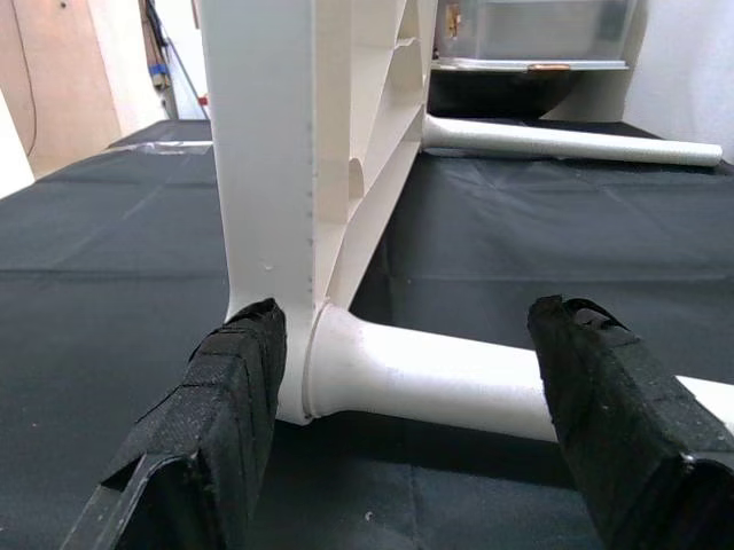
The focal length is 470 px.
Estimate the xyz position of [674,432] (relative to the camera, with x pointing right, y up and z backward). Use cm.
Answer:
(4.1, -2.2, -6.1)

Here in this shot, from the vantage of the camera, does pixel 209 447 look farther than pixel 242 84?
No

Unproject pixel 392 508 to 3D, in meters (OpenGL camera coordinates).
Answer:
(0.009, -0.088, -0.168)

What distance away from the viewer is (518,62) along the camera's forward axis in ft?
2.58

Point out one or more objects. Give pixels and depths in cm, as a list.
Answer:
- rail [436,379]: 17.3 cm
- leg [276,172]: 14.7 cm

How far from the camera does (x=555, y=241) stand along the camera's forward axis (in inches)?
15.08

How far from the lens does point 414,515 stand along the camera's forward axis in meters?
0.17

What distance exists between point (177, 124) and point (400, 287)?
24.91 inches

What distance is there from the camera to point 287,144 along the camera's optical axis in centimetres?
14.3

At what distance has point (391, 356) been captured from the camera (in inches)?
6.93

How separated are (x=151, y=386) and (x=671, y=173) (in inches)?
24.05

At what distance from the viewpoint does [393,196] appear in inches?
17.09

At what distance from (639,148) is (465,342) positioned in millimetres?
540

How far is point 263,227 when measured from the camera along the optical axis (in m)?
0.16

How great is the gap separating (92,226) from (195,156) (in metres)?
0.23

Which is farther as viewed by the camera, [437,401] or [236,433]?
[437,401]

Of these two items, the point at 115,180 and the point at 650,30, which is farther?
the point at 650,30

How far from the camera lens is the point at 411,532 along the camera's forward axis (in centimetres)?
16.0
